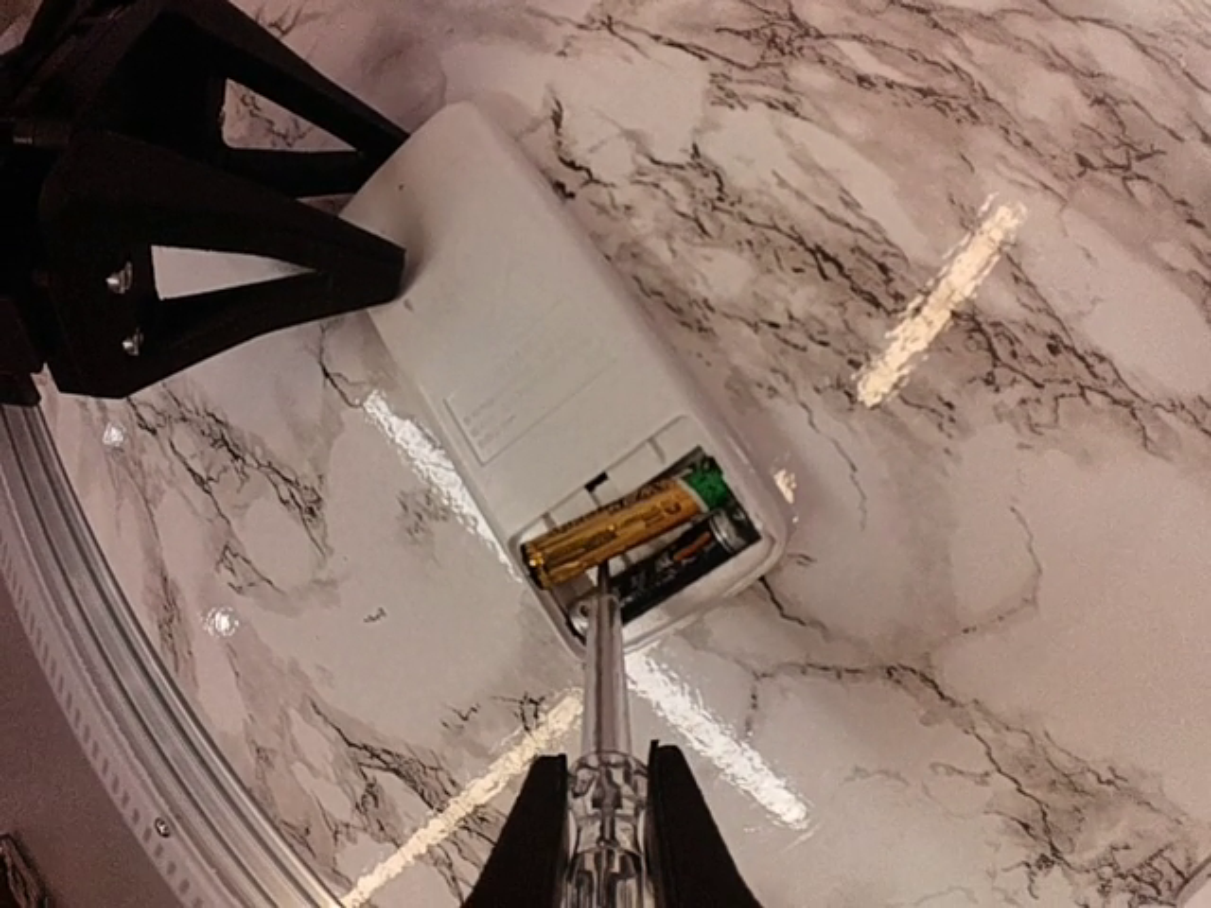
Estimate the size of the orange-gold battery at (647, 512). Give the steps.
Physical size ~ 4.2 cm
Endpoints: (531, 569), (721, 476)
Size in the image = sqrt((721 - 531)**2 + (569 - 476)**2) = 212 px
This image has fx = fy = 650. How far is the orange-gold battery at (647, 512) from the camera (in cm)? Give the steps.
Depth = focal length * physical size / size in the image = 650 * 4.2 / 212 = 12.9 cm
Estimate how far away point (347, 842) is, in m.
0.183
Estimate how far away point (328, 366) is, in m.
0.178
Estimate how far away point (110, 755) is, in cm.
24.2
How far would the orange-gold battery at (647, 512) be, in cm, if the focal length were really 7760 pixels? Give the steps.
Depth = focal length * physical size / size in the image = 7760 * 4.2 / 212 = 153.7 cm
